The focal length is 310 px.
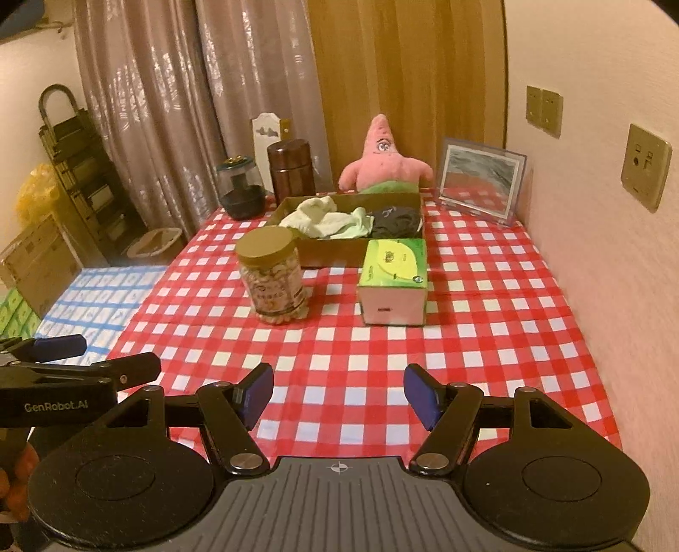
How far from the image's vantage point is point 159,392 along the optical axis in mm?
80

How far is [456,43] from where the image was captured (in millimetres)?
567

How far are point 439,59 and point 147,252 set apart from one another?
2.055m

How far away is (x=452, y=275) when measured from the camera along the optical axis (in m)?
0.556

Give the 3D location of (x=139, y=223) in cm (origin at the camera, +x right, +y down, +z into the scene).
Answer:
(-158.8, -56.1, 211.8)

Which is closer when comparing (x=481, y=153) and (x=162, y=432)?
(x=162, y=432)

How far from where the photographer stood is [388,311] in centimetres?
46.2

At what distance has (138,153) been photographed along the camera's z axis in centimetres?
169.8

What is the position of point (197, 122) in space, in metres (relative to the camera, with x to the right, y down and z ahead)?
(-0.821, -0.996, 1.510)

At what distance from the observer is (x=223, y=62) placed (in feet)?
4.309

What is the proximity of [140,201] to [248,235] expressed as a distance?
2.097 m

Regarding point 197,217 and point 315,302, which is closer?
point 315,302

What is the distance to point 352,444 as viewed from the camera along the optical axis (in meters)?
0.344

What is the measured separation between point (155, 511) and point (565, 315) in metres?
0.575

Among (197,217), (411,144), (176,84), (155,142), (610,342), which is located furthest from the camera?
(197,217)

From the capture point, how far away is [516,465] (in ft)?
0.166

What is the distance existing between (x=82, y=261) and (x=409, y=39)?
217.7cm

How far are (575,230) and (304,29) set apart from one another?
1.527 m

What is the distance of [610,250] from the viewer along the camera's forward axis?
329 millimetres

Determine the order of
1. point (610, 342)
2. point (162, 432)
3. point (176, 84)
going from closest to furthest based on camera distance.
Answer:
point (162, 432)
point (610, 342)
point (176, 84)

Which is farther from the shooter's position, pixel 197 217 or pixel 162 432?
pixel 197 217

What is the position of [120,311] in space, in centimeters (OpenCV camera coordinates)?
(-86.2, 6.8, 103.6)

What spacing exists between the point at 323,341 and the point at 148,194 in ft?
7.032
